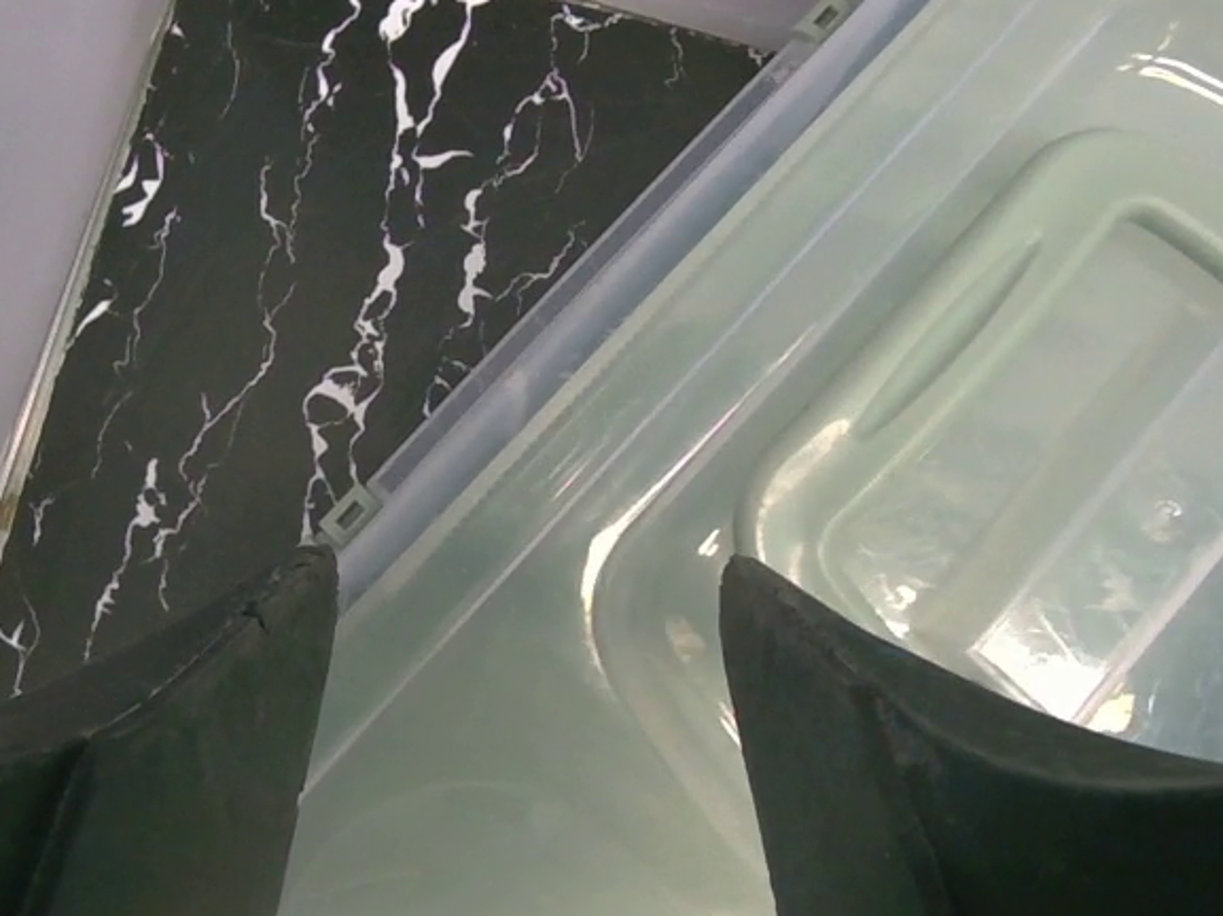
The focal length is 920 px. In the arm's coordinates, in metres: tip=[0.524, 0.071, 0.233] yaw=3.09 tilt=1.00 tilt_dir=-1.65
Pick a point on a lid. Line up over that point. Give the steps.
Lid: at (1026, 378)
Where the gripper would land: (521, 572)
Error right in the image ≈ 0.092 m
Error up in the image ≈ 0.036 m
Image right, in the arm's axes = (cos(yaw), sin(yaw)) = (cos(3.09), sin(3.09)) = (-0.999, 0.052)
Image up, in the arm's axes = (-sin(yaw), cos(yaw)) = (-0.052, -0.999)
Move = error right * image right + error up * image up = 0.092 * (-0.999, 0.052) + 0.036 * (-0.052, -0.999) = (-0.094, -0.031) m
Goal = tip + move = (0.524, 0.071) + (-0.094, -0.031) = (0.430, 0.040) m
Distance to move = sqrt((-0.094)^2 + (-0.031)^2) = 0.099 m
Lined up before the move (within 0.02 m)? 0.099 >= 0.02, so no
